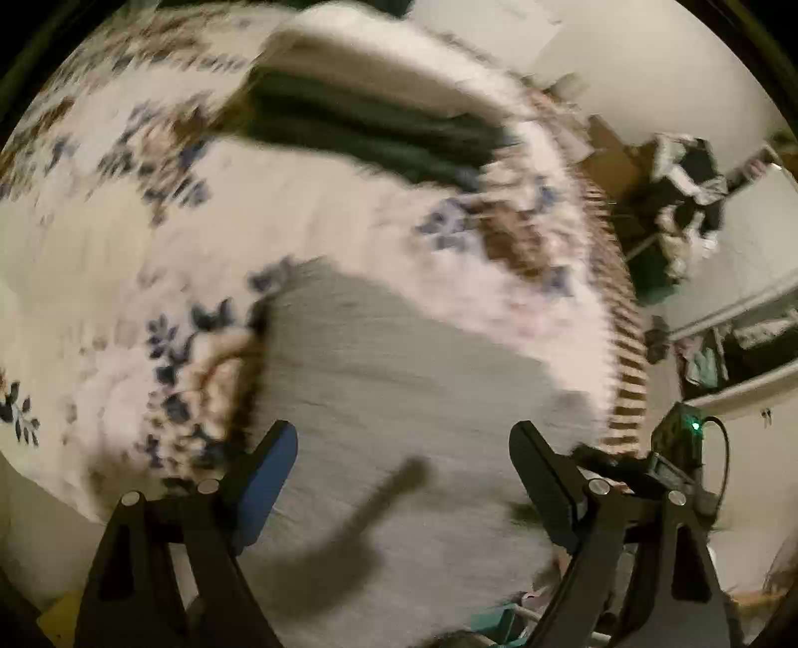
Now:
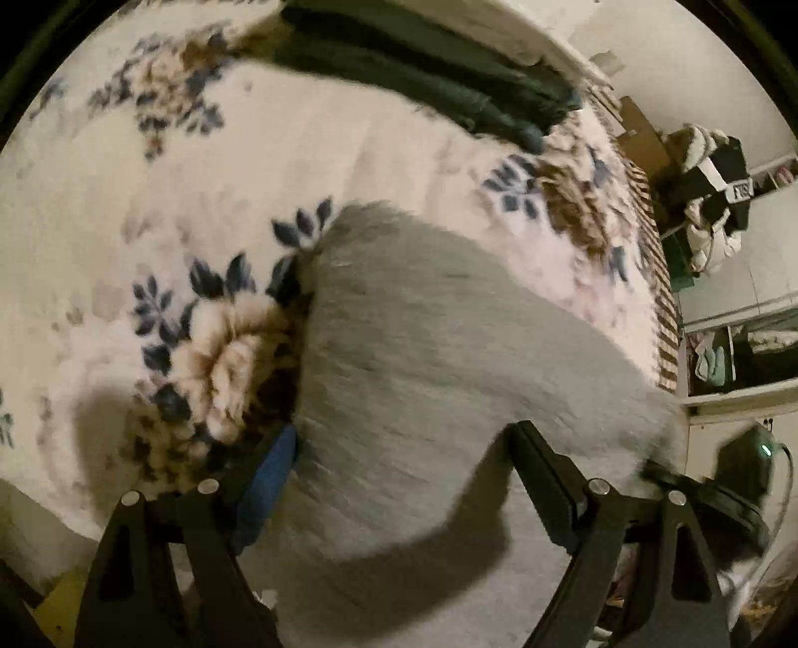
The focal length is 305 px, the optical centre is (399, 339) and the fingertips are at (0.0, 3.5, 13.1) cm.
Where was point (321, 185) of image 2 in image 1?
[283, 244]
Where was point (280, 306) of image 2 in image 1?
[257, 336]
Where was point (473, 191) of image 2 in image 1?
[404, 237]
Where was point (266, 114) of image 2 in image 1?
[242, 186]
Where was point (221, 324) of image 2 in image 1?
[214, 350]
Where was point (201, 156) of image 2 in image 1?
[194, 225]
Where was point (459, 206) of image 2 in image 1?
[391, 251]
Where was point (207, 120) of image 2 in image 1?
[196, 194]
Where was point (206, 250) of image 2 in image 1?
[202, 296]
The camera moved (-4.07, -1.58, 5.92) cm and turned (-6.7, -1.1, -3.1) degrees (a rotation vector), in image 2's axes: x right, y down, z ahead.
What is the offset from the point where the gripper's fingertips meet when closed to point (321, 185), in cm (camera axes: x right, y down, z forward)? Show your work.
Match in image 1: (283, 244)
Lens distortion: too large to triangulate
Depth ≈ 18.1 cm
Right of the camera ≈ -5.2 cm
Down from the camera ≈ -10.4 cm
Offset = (right, down, depth) − fingertips = (-5.2, -10.4, 18.1) − (0.0, 3.5, 13.1) = (-5.2, -13.9, 5.0) cm
If I closed now, would that point be between the fingertips? no
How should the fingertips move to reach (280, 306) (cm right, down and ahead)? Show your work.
Match in image 1: (257, 336)
Lens distortion: too large to triangulate
Depth ≈ 17.8 cm
Right of the camera ≈ -7.3 cm
Down from the camera ≈ -2.0 cm
Offset = (right, down, depth) − fingertips = (-7.3, -2.0, 17.8) − (0.0, 3.5, 13.1) = (-7.3, -5.5, 4.7) cm
If I closed now, would that point be between the fingertips? no
